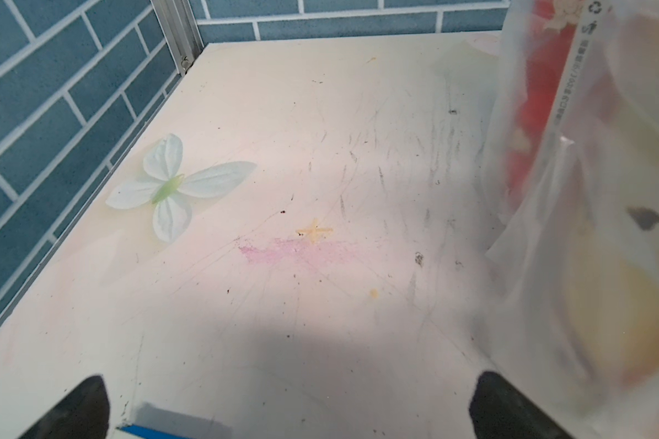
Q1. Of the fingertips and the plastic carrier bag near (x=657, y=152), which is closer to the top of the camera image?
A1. the plastic carrier bag near (x=657, y=152)

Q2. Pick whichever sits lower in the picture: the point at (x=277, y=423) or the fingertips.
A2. the point at (x=277, y=423)

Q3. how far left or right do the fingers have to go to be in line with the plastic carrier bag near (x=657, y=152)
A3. 83 mm right

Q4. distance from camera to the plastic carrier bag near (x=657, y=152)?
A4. ~84 mm

